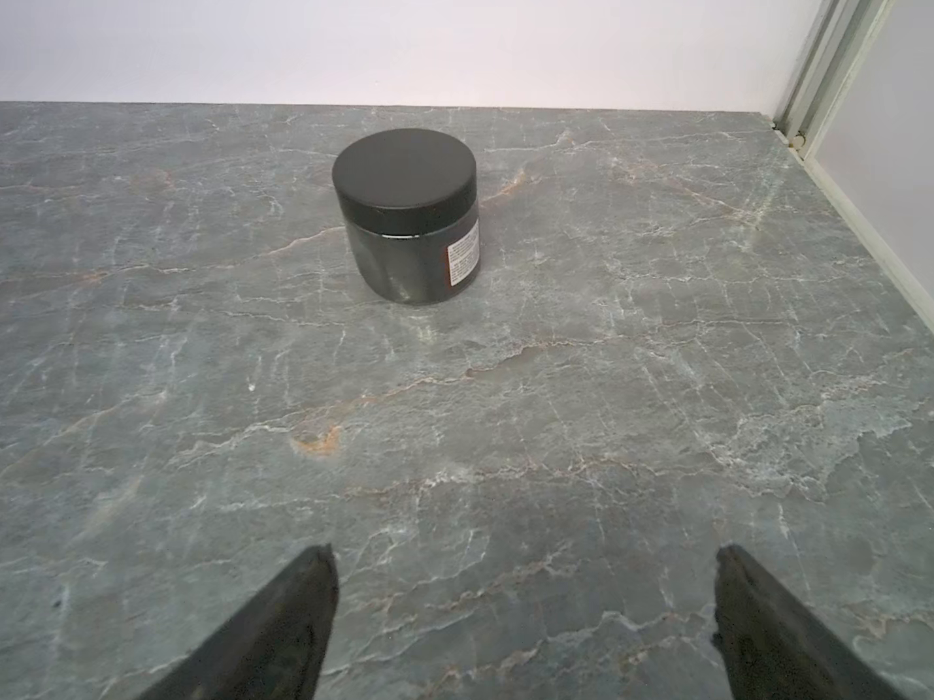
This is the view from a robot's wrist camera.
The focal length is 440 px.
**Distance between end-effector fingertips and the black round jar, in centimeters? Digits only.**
14.8

